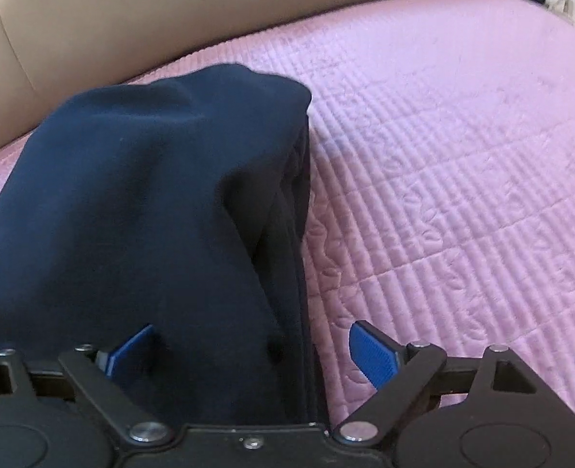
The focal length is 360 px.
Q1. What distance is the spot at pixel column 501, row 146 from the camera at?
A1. 241 mm.

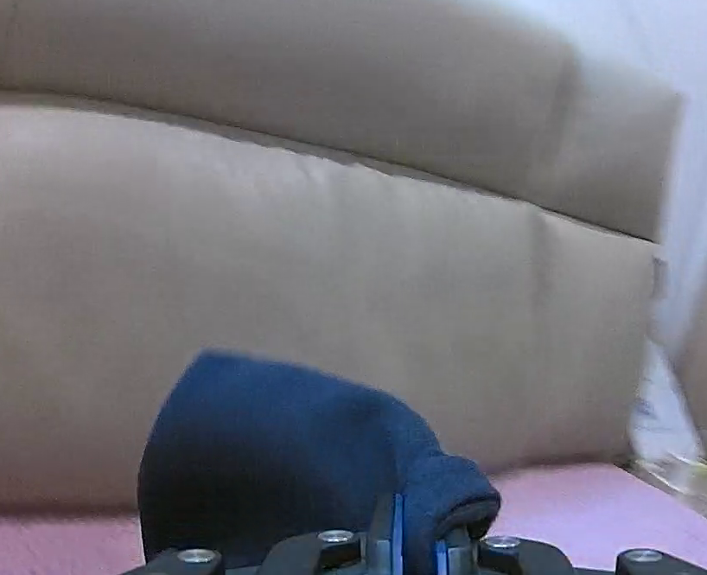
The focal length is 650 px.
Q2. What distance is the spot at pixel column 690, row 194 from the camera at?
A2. 1359 mm.

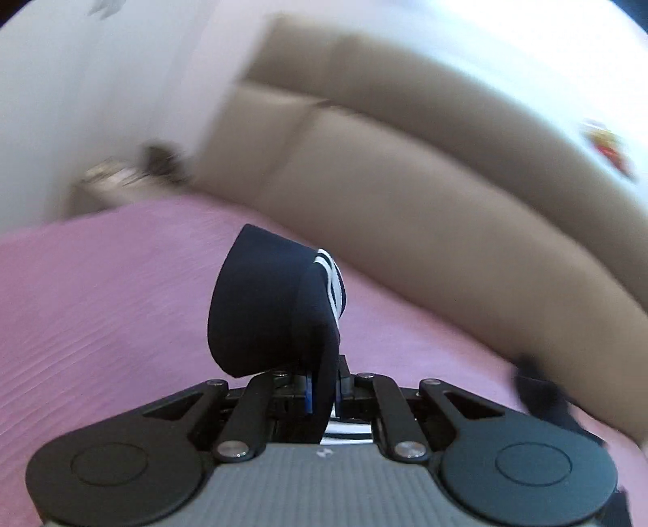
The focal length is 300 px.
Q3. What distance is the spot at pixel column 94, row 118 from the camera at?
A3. 763 mm.

